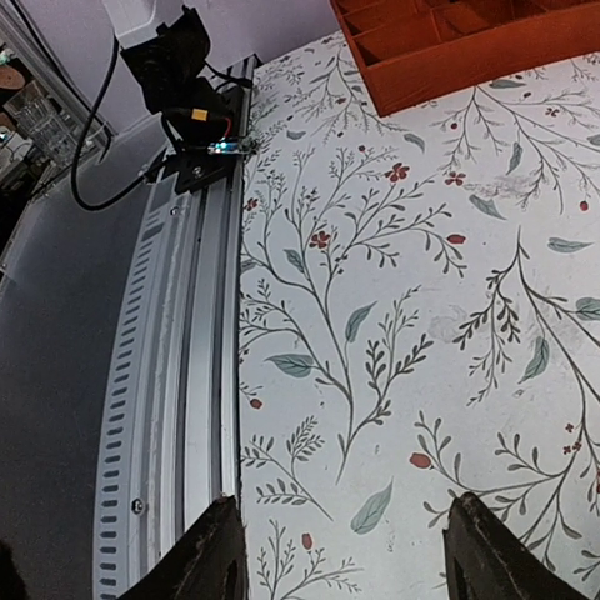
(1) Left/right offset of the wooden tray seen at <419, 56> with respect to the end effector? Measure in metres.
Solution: 0.065 to the right
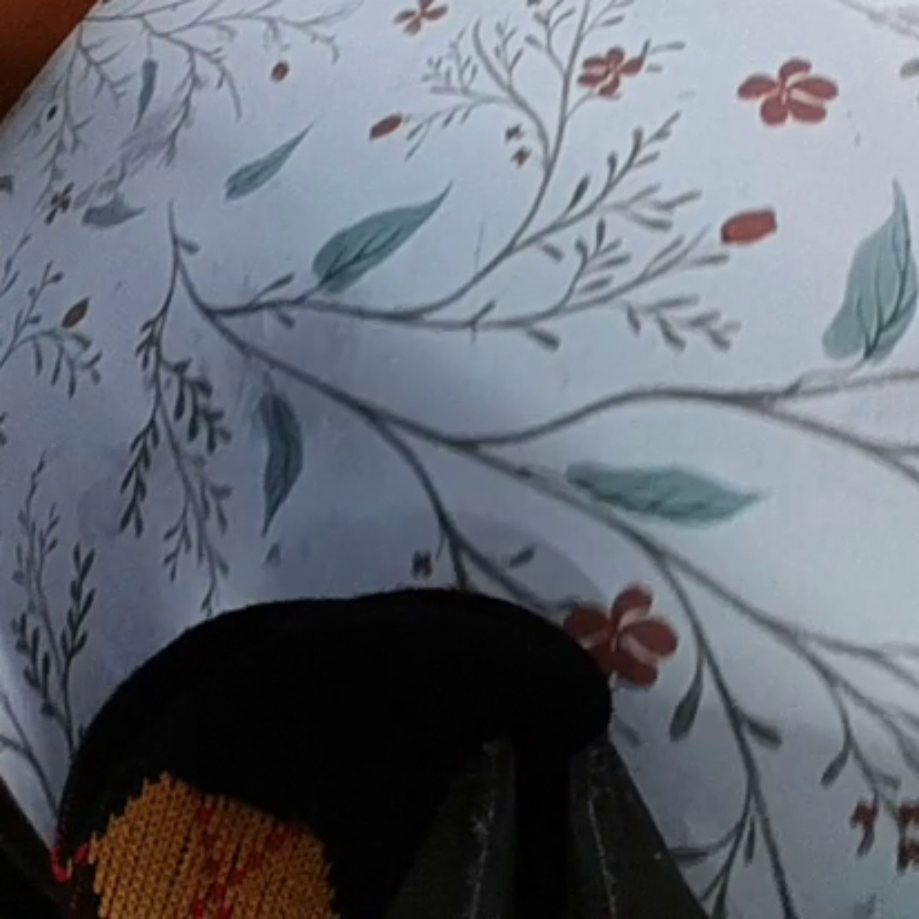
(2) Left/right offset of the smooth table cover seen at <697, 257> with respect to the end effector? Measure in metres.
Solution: 0.026 to the right
